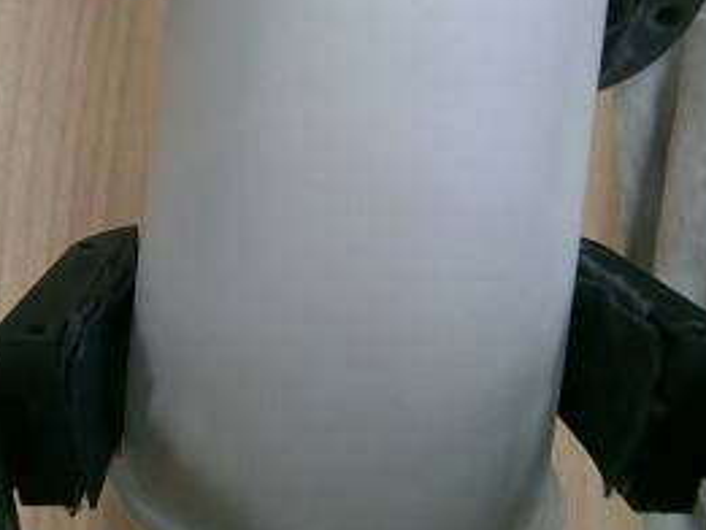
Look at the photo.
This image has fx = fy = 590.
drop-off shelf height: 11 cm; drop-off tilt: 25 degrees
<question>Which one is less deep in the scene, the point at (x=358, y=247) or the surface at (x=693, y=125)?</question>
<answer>the point at (x=358, y=247)</answer>
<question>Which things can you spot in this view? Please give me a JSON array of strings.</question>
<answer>["smooth pale grey rounded object", "black gripper fingers", "wooden surface", "light grey fabric", "dark part with a hole"]</answer>
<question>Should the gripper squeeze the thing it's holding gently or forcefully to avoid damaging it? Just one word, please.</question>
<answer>Gently</answer>
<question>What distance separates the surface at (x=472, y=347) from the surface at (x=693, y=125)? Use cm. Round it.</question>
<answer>around 20 centimeters</answer>
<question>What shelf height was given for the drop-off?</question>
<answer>The drop-off shelf height is 11 cm.</answer>
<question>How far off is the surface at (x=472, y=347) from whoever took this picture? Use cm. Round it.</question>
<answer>around 7 centimeters</answer>
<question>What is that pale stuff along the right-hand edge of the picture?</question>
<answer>It looks like a piece of light grey fabric.</answer>
